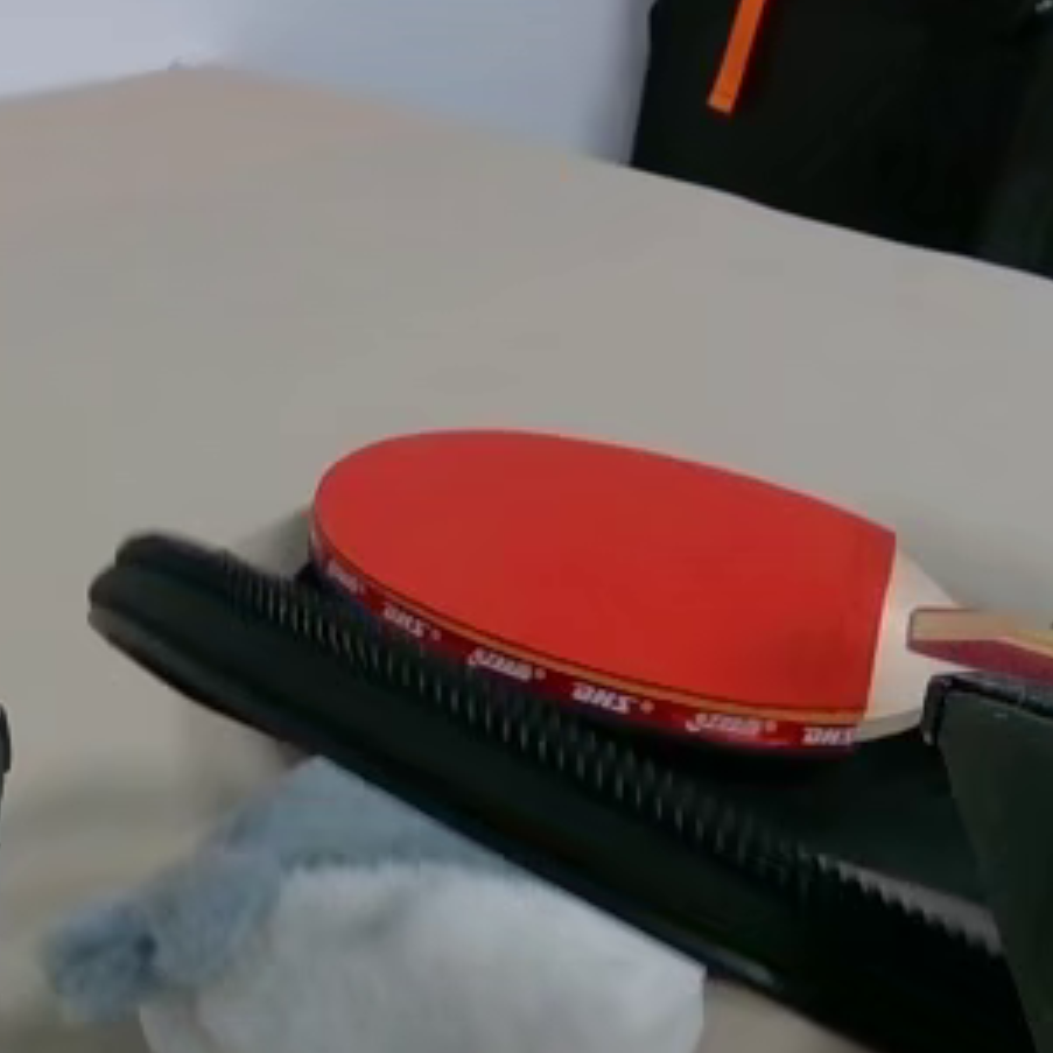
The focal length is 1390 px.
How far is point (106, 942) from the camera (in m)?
0.175
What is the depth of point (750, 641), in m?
0.292
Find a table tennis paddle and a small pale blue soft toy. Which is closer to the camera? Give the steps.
Table tennis paddle: pixel (666, 592), depth ≈ 30.8 cm
Small pale blue soft toy: pixel (411, 1037), depth ≈ 17.1 cm
Compare the depths: 17.1 < 30.8
Closer to the camera: small pale blue soft toy
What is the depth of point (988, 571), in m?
0.391
